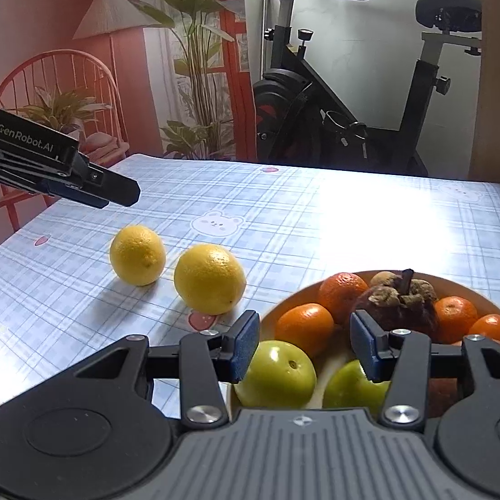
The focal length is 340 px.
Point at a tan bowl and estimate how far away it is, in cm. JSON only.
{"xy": [339, 353], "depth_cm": 22.4}
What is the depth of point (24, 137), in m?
0.130
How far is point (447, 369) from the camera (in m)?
0.087
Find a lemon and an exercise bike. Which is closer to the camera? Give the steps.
Lemon: at (208, 275), depth ≈ 24.5 cm
Exercise bike: at (306, 126), depth ≈ 119.5 cm
Comparison: 24.5 < 119.5
Closer to the camera: lemon
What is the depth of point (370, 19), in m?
1.118
